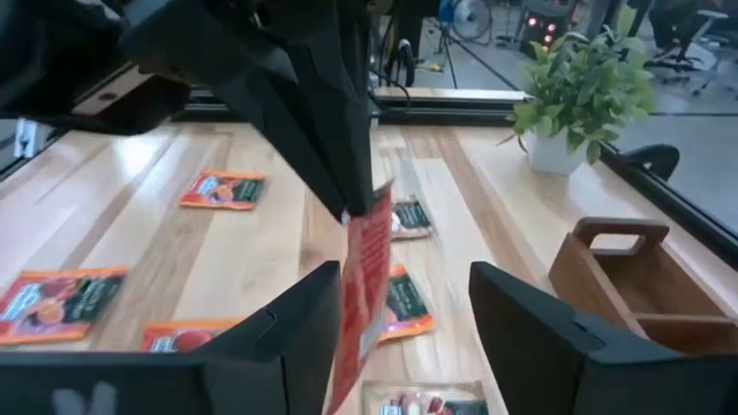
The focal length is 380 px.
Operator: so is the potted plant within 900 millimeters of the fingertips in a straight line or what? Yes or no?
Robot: yes
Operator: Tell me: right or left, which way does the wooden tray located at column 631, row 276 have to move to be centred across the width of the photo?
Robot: left
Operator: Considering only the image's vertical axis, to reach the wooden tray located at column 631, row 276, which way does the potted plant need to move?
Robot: down
